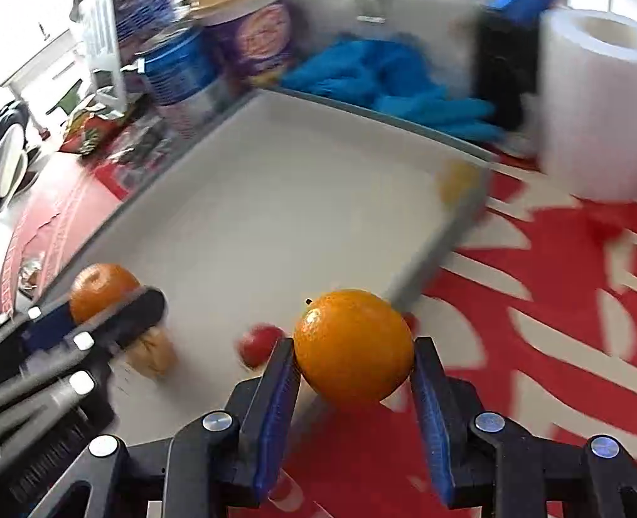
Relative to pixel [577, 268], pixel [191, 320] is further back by 2.0 in.
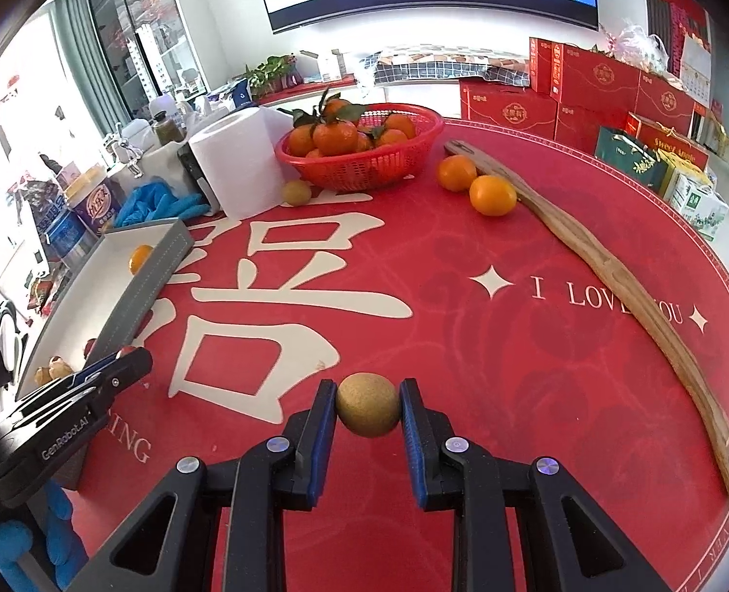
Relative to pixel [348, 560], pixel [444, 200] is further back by 5.9 in.
